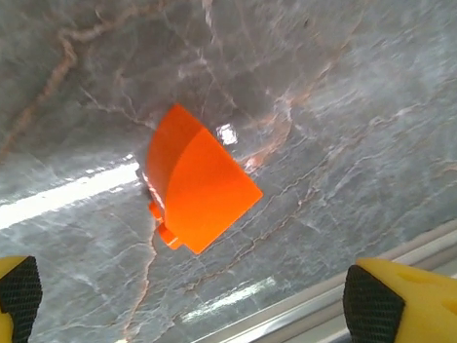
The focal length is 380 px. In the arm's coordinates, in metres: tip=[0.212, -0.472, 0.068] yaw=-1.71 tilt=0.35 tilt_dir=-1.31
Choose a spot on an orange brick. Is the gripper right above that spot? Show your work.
Orange brick: at (198, 181)
Where the gripper would land: (167, 226)
Error right in the picture ≈ 0.009 m
Error up in the picture ≈ 0.013 m
Picture right, in the arm's axes = (cos(yaw), sin(yaw)) = (cos(-1.71), sin(-1.71)) = (-0.139, -0.990)
Picture up, in the arm's axes = (-sin(yaw), cos(yaw)) = (0.990, -0.139)
Move = error right × picture right + error up × picture up = 0.009 × (-0.139, -0.990) + 0.013 × (0.990, -0.139) = (0.012, -0.011) m
New position = tip + move = (0.212, -0.472) + (0.012, -0.011) = (0.224, -0.483) m
Distance to move = √(0.012² + (-0.011)²) = 0.016 m
Lined up (within 0.02 m)? 0.016 < 0.02, so yes
